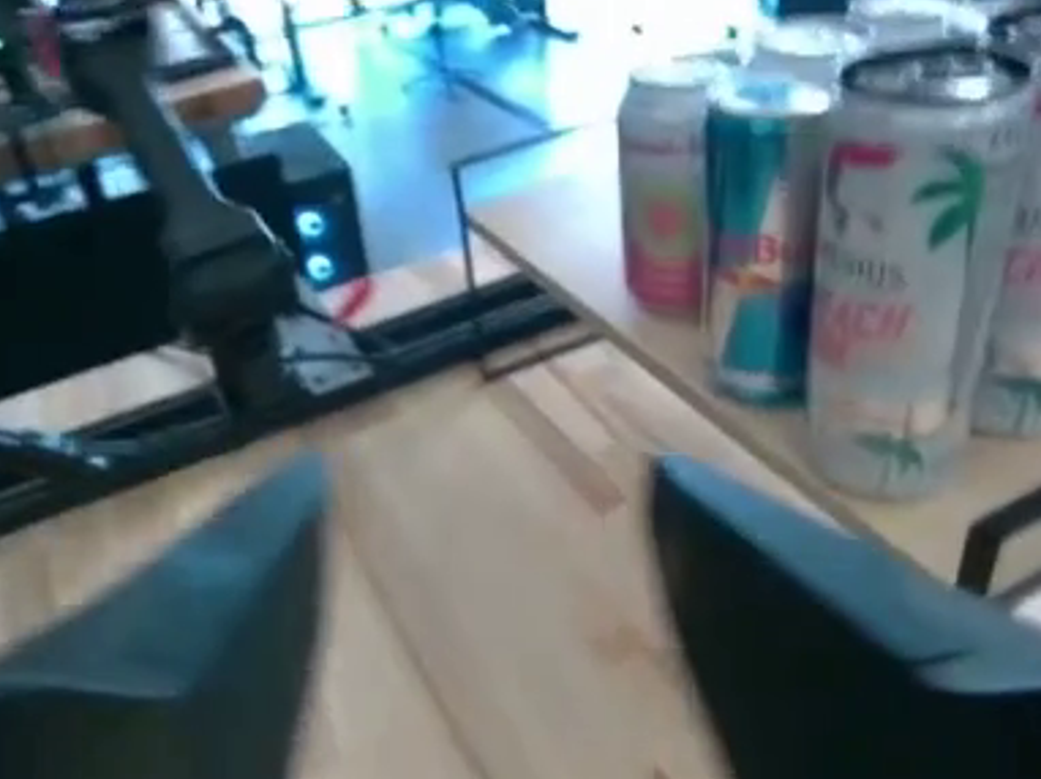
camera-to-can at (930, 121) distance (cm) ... 25.6
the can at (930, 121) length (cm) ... 15.7
